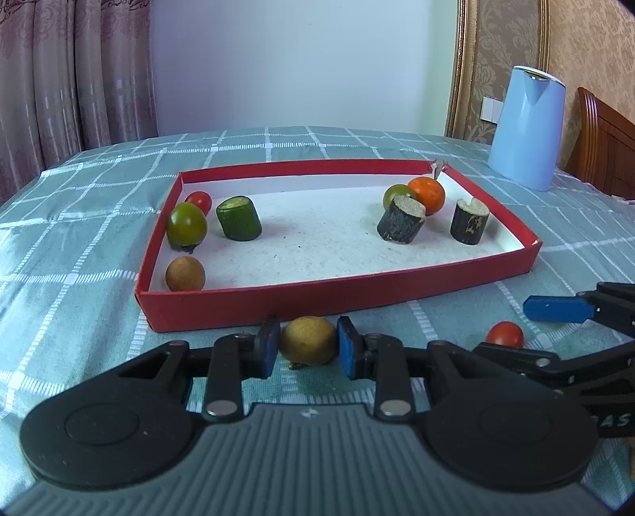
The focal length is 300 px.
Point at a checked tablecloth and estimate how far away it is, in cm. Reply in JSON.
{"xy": [79, 222], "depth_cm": 26.4}
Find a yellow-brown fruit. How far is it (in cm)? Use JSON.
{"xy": [308, 344], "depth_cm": 13.6}
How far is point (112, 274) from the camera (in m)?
0.202
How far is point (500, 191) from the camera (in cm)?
39.7
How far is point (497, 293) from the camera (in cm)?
20.5
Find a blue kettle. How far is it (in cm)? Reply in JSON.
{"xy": [526, 127], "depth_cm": 41.1}
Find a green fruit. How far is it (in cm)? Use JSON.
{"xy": [398, 191], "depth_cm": 27.6}
